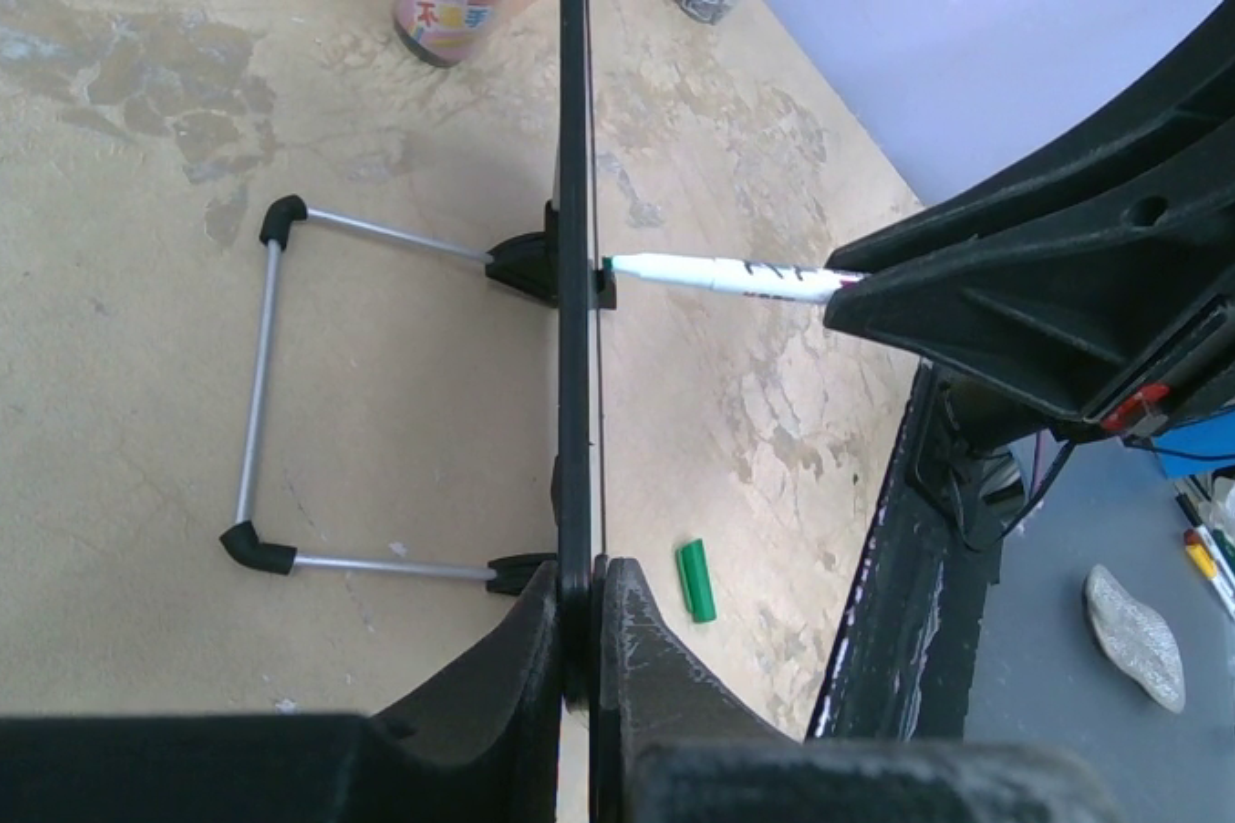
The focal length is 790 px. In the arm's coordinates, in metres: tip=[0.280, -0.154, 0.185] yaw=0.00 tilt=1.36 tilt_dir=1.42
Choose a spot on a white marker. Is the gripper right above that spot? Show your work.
White marker: at (719, 274)
Going straight down, the gripper lands at: (324, 704)
Offset right in the picture ≈ 0.043 m
Offset up in the picture ≈ 0.100 m
Picture right, in the arm's axes = (cos(yaw), sin(yaw)) = (cos(0.00), sin(0.00)) = (1.000, 0.000)
Picture up, in the arm's axes = (-sin(yaw), cos(yaw)) = (0.000, 1.000)
Move = offset right · picture right + offset up · picture up = 0.043 · (1.000, 0.000) + 0.100 · (0.000, 1.000) = (0.043, 0.100) m
Target = tip + move = (0.280, -0.154) + (0.043, 0.100) = (0.323, -0.054) m
Length of the move = √(0.043² + 0.100²) = 0.109 m
Lined up (within 0.02 m)? 0.109 ≥ 0.02, so no
